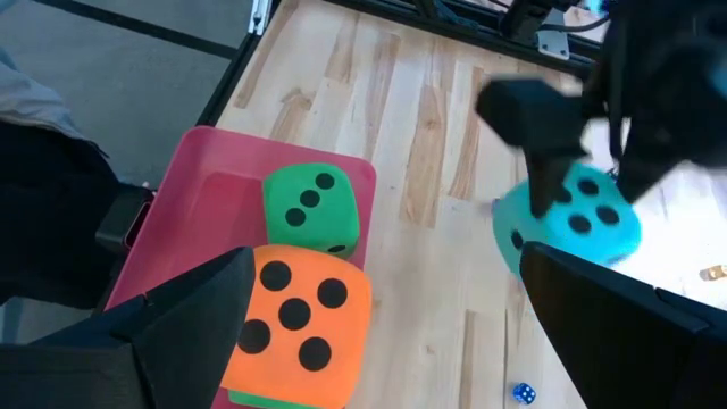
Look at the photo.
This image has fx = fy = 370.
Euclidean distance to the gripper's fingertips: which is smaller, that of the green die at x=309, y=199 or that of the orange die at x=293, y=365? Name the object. the orange die
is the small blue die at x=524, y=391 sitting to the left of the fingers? no
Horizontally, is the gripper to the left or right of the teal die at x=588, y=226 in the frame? left
